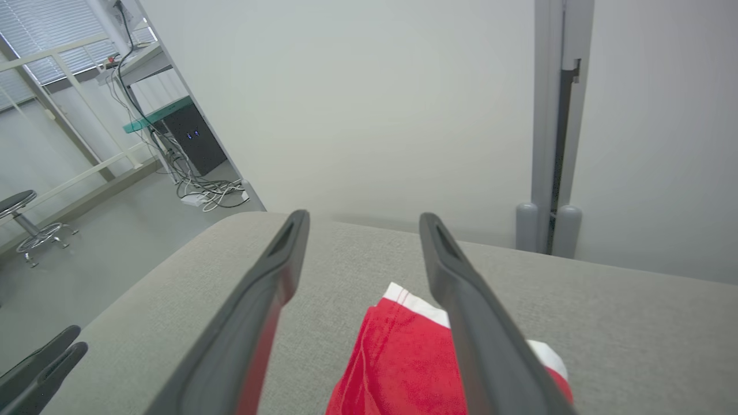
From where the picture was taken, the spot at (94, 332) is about 0.419 m away.
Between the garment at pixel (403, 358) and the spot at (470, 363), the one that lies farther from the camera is the garment at pixel (403, 358).
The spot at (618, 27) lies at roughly 0.348 m from the camera.
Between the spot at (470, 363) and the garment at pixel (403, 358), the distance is 0.162 m.
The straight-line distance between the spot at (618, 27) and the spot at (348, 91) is 0.458 m.
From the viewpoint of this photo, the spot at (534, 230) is 0.572 m away.
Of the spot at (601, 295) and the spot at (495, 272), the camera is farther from the spot at (495, 272).
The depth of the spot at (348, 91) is 0.620 m.
